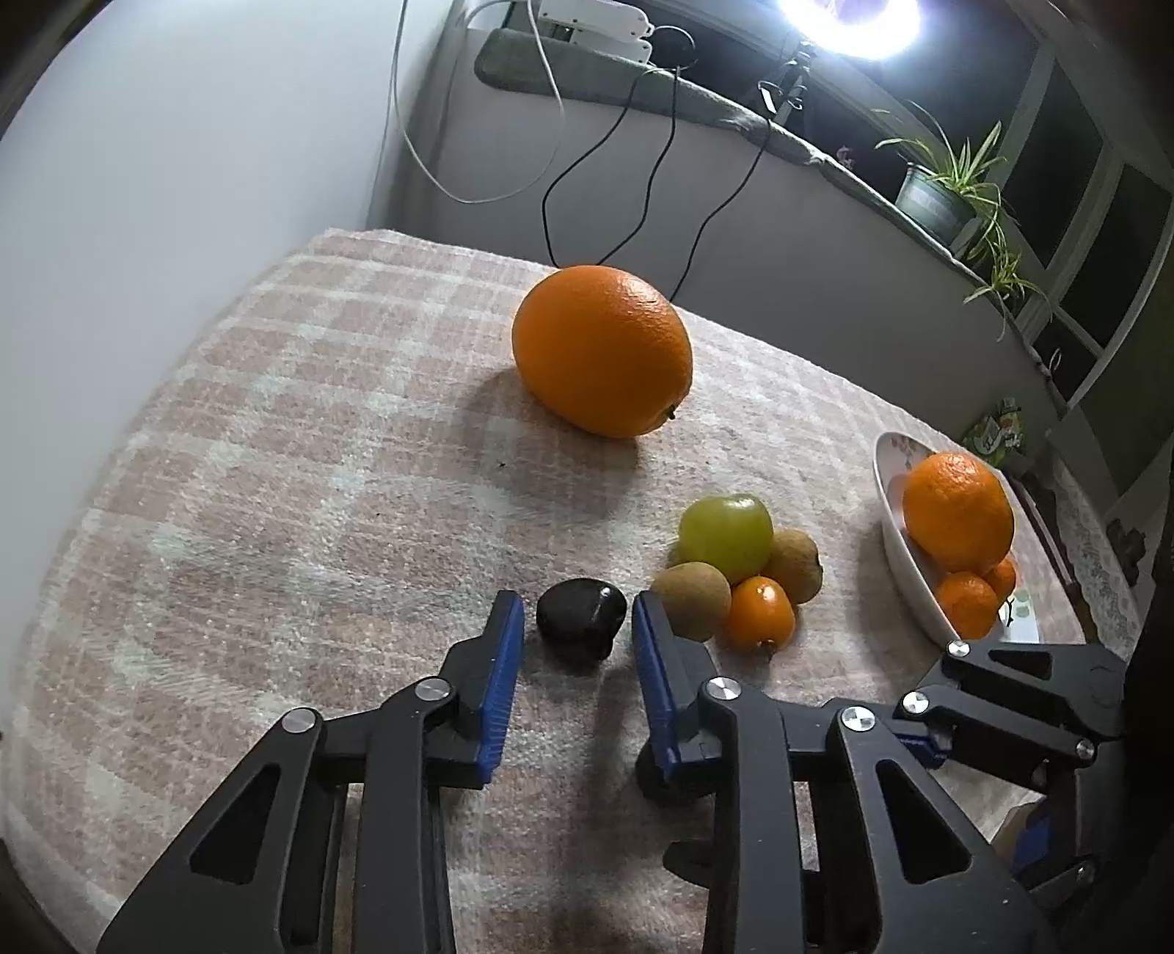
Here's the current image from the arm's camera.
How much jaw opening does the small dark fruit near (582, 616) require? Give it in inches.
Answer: 0.9 inches or so.
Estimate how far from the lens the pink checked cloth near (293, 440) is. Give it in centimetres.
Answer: Estimated at 13.4 centimetres.
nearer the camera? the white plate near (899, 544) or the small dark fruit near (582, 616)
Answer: The small dark fruit is nearer.
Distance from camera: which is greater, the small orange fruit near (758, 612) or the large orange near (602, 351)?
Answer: The large orange lies farther out.
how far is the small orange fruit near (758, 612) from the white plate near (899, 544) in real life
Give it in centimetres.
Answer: My estimate is 8.5 centimetres.
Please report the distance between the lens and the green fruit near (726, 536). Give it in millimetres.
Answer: 144 millimetres or so.
